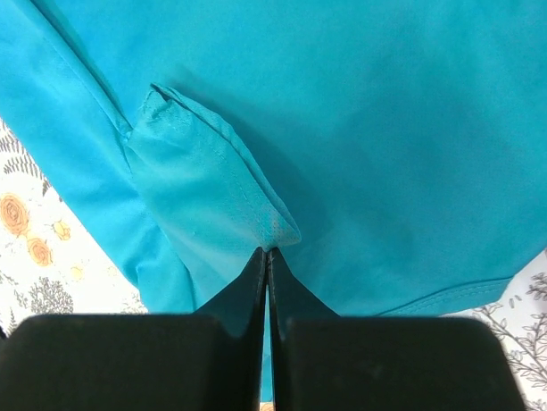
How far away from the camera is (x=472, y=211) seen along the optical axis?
181mm

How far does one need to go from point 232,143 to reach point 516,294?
0.18 metres

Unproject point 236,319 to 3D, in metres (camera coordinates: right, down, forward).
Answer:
(-0.008, 0.024, 0.075)

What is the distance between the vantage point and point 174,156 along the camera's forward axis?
0.20 meters

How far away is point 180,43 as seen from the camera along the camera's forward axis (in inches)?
8.33

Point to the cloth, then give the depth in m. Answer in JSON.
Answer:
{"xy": [208, 188], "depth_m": 0.190}

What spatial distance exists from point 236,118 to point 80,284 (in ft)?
0.69

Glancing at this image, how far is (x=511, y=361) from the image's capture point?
201 mm

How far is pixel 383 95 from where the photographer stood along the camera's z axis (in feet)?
0.60

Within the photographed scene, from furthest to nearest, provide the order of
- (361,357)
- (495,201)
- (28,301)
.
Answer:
(28,301)
(495,201)
(361,357)

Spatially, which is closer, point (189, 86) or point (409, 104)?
point (409, 104)

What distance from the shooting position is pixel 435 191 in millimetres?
184

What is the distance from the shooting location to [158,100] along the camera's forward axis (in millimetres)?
205

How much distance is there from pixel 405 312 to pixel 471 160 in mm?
89

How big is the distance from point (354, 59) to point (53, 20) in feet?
0.66

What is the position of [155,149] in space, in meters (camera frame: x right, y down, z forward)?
(-0.069, -0.033, 0.204)

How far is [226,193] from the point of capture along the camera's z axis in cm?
18.4

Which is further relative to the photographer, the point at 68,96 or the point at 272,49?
the point at 68,96
